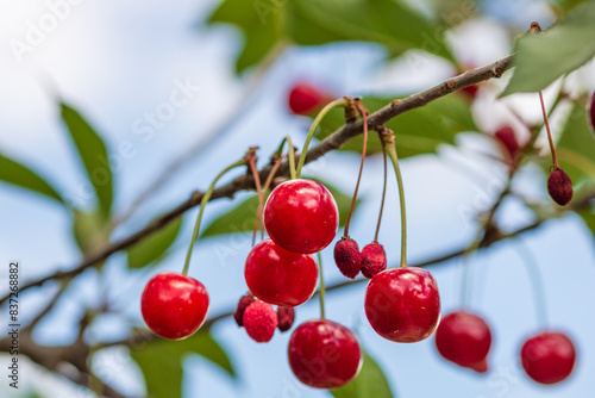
estimated width of the red cherry @ x=402, y=304: 2 centimetres
the cherry stem @ x=361, y=166 estimated length: 3 centimetres
measured depth of the green leaf @ x=411, y=126: 33 centimetres
the red cherry @ x=402, y=304 z distance from camera: 23 centimetres
the cherry stem @ x=361, y=166 depth from viewpoint: 24 centimetres
